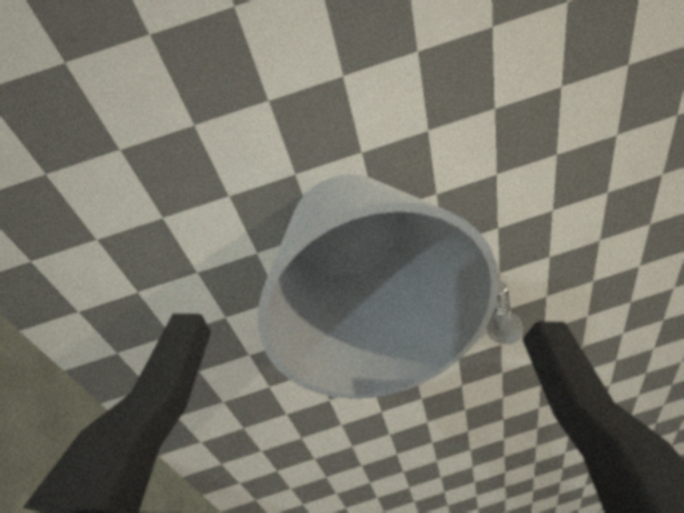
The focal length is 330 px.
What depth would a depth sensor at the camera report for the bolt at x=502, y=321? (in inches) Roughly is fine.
9 inches.

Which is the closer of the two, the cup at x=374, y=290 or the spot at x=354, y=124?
The spot at x=354, y=124.

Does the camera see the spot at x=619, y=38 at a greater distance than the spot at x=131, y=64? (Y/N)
Y.

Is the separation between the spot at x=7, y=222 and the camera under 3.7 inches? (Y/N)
N.

